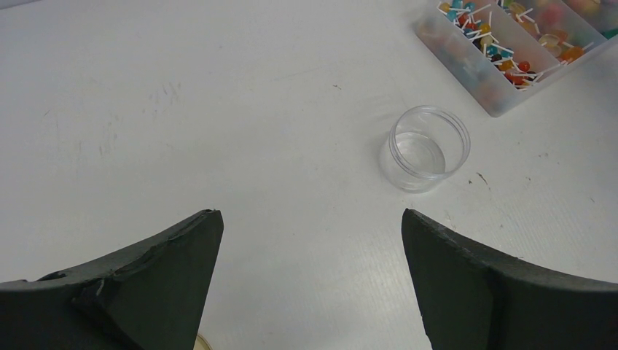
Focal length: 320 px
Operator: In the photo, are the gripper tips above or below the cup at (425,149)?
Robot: below
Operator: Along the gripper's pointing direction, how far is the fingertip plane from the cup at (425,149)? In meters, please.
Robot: 0.199 m
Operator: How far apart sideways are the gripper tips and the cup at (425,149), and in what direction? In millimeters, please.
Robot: 140 mm right
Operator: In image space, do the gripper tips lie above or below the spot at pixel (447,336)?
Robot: above
